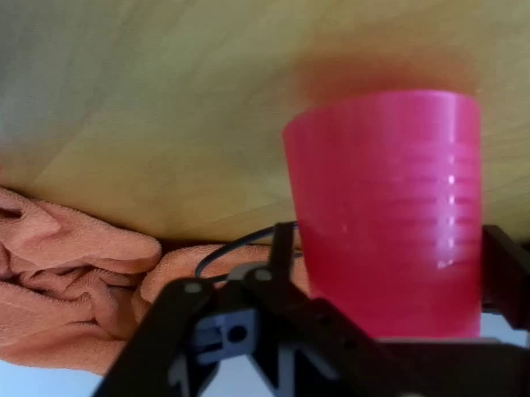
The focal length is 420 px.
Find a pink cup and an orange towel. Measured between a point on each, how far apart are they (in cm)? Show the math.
Pink cup: pixel (390, 214), depth ≈ 13.2 cm
Orange towel: pixel (52, 278), depth ≈ 39.4 cm
Difference in the image plane ≈ 27.4 cm
Depth difference = 39.4 − 13.2 = 26.2 cm
Distance = √(difference in the image plane² + depth difference²) = √(27.4² + 26.2²) = 37.9 cm
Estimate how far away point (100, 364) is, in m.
0.41
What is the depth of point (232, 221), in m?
0.34
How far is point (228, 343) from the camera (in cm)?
11.6
